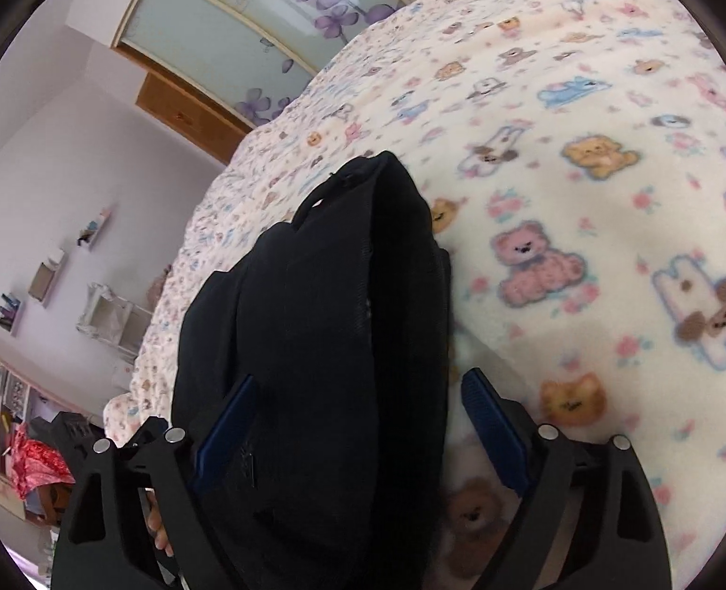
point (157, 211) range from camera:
88 inches
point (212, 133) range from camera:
97 inches
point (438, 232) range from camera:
5 inches
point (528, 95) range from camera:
5 inches
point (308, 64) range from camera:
59 inches
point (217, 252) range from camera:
20 inches
